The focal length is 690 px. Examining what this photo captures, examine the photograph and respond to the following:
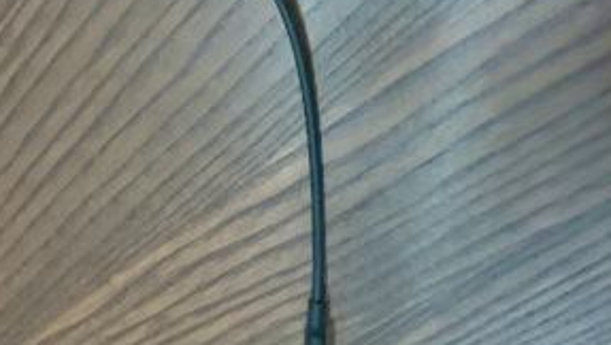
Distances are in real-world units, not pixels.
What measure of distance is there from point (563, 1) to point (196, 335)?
0.610 ft

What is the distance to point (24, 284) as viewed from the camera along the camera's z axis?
0.31 meters

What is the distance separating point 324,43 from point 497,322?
0.11 m

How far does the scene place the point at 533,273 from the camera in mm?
239

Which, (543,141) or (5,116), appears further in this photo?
(5,116)

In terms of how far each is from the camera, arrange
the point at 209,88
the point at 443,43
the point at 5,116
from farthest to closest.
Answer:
the point at 5,116 > the point at 209,88 > the point at 443,43

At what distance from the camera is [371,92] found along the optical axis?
23.5cm

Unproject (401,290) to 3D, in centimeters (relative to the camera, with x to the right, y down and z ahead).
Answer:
(3.3, 4.2, 25.5)

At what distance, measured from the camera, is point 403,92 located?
9.14 inches

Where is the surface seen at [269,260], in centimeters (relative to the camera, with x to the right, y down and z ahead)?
(-1.4, 3.4, 26.7)

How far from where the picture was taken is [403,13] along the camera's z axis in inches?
8.82

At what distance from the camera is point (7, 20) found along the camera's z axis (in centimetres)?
26.7

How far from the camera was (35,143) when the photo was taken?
282 mm

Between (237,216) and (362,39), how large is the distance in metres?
0.08

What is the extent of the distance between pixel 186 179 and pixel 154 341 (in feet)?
0.26

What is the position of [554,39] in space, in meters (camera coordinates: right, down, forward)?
(0.073, -0.040, 0.214)

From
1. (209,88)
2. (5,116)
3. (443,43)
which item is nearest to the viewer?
(443,43)

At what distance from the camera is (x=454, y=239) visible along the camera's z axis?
24.3 cm

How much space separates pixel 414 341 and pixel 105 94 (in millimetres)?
149

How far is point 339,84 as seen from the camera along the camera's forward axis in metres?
0.24

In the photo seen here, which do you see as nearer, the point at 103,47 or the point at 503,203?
the point at 503,203

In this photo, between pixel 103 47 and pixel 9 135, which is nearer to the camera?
pixel 103 47

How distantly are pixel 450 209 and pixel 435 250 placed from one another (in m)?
0.02
